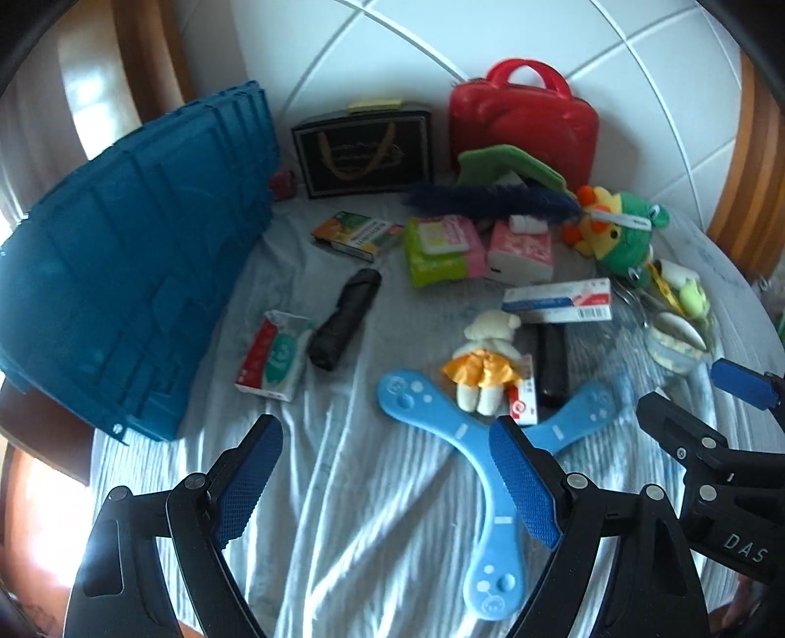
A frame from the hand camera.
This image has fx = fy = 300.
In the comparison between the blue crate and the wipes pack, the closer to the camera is the blue crate.
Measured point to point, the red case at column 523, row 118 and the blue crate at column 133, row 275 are 23.5 inches apart.
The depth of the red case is 15.2 inches.
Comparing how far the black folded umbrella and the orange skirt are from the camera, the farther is the black folded umbrella.
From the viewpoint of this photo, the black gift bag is 20.2 inches away.
